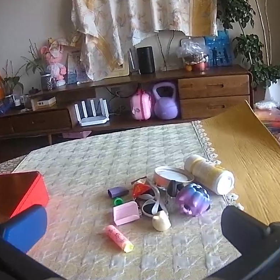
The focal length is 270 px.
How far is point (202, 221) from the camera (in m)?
0.406
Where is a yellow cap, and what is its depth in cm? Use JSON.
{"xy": [128, 247], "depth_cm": 36.7}
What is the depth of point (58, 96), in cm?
211.8
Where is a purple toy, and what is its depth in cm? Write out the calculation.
Position in the image: (193, 199)
Endpoints: (185, 185), (200, 214)
Apparent size = sqrt((200 - 185)^2 + (214 - 185)^2) = 33 px
Physical size: about 5.1 cm
Depth = focal length * physical size / apparent size = 270 * 5.1 / 33 = 41.7 cm
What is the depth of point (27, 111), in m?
2.086
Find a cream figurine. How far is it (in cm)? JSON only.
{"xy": [161, 221], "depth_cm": 38.9}
